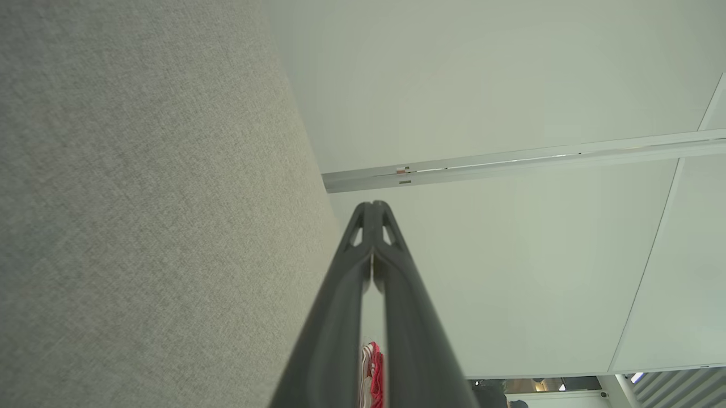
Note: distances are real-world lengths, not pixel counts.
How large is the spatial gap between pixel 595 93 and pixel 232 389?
818mm

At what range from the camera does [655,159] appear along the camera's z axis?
658 mm

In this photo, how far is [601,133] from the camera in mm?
641

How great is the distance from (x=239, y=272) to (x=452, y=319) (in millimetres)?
1084

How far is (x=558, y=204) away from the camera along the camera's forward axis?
766 millimetres

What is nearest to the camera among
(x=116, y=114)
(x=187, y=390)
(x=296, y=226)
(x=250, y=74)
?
(x=116, y=114)

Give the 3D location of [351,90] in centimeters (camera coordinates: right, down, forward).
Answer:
(-2.9, -25.5, 67.2)

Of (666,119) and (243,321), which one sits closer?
(243,321)

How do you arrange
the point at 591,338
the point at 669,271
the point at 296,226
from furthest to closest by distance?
1. the point at 591,338
2. the point at 669,271
3. the point at 296,226

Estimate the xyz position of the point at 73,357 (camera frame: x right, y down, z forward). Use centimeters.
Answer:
(-12.9, 7.2, 11.3)

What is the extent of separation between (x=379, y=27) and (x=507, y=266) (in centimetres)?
81.5

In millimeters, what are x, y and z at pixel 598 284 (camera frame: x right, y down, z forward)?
(783, 300, 895)

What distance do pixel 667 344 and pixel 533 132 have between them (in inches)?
42.87

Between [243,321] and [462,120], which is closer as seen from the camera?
[243,321]

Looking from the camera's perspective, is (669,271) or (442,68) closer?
(442,68)

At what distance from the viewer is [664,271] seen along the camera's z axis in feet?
2.70

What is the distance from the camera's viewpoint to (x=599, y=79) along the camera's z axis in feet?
1.90

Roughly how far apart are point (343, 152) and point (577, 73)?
1.866ft

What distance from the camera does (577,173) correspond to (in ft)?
2.33

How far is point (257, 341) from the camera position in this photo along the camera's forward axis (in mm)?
234

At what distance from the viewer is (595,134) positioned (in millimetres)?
645

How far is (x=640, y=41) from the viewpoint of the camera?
0.53m

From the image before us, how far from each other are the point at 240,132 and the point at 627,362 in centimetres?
161.6
